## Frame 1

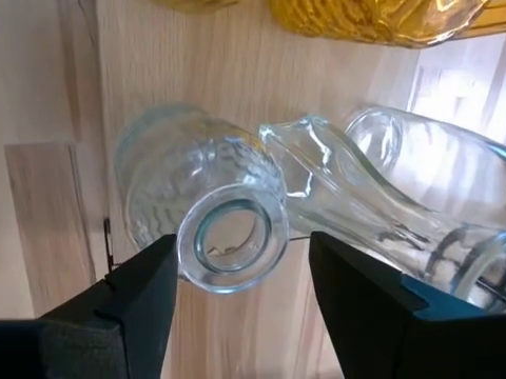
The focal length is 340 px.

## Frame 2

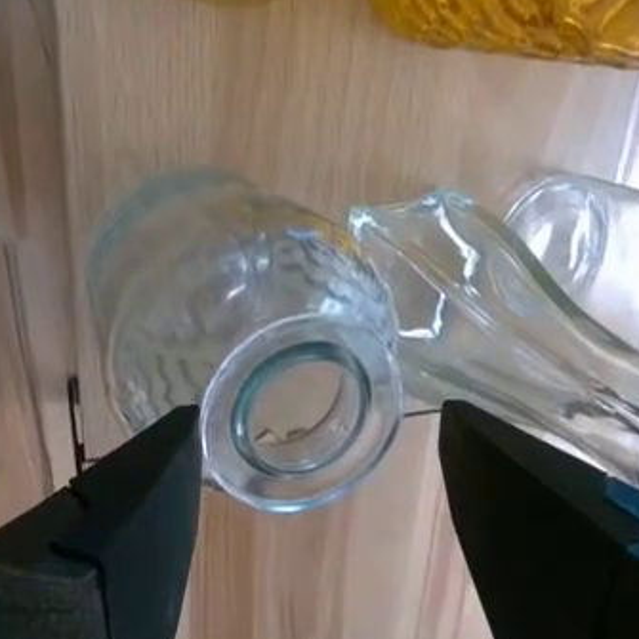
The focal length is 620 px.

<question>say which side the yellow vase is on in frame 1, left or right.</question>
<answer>right</answer>
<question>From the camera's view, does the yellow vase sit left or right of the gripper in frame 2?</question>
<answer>right</answer>
